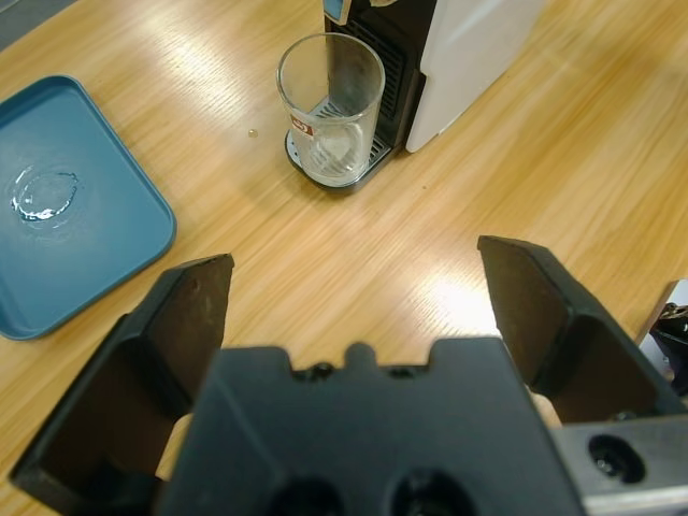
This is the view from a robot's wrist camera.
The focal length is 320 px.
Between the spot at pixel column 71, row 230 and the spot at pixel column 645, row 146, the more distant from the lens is the spot at pixel column 645, row 146.
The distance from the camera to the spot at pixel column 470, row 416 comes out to 4.6 cm.
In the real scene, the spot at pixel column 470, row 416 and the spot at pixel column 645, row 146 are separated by 45.9 cm, point to point.
